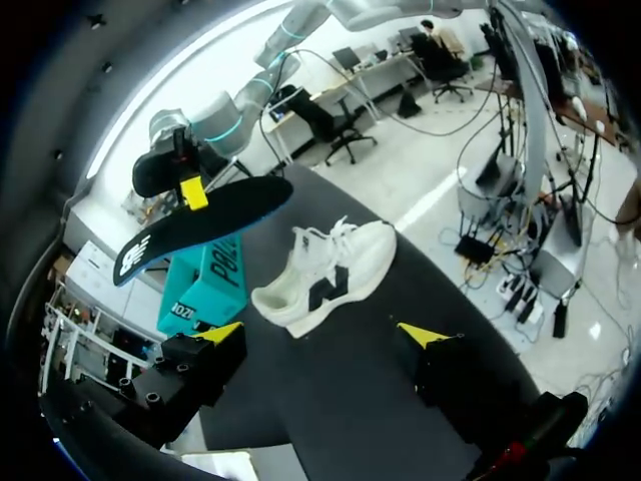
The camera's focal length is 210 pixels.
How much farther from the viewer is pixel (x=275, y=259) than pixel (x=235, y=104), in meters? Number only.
0.203
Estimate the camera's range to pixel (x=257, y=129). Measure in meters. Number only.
2.697
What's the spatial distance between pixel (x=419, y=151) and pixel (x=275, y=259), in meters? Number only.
1.831
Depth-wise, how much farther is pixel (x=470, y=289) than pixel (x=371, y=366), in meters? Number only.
0.499
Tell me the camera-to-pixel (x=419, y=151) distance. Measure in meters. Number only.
1.739
